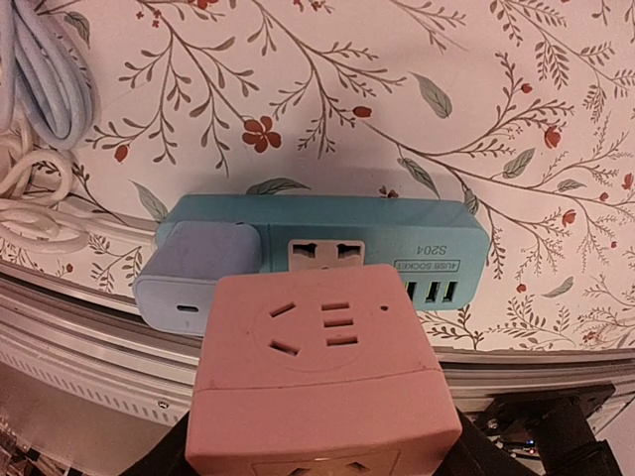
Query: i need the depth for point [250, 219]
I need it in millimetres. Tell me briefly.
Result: The camera sees point [250, 219] at a depth of 146 mm.
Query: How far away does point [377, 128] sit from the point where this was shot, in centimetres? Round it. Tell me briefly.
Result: Measured from the camera, point [377, 128] is 15 cm away.
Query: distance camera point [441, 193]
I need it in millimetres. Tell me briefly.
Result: The camera sees point [441, 193] at a depth of 167 mm.
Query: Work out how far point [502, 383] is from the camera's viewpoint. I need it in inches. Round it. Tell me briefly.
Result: Point [502, 383] is at a depth of 10 in.
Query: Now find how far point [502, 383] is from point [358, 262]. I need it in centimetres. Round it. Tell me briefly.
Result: From point [358, 262] to point [502, 383] it is 22 cm.
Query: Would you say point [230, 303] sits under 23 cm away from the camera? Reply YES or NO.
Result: YES
